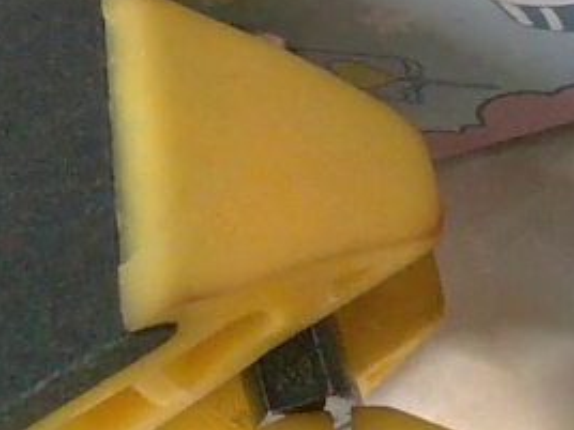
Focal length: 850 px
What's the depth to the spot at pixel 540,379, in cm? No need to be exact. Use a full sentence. The depth at the spot at pixel 540,379 is 12 centimetres.
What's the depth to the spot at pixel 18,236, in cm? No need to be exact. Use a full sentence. The depth at the spot at pixel 18,236 is 7 centimetres.
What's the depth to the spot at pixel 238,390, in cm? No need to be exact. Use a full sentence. The depth at the spot at pixel 238,390 is 10 centimetres.
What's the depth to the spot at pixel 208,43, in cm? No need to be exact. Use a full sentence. The depth at the spot at pixel 208,43 is 9 centimetres.
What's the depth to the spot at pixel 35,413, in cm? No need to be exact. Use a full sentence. The depth at the spot at pixel 35,413 is 7 centimetres.
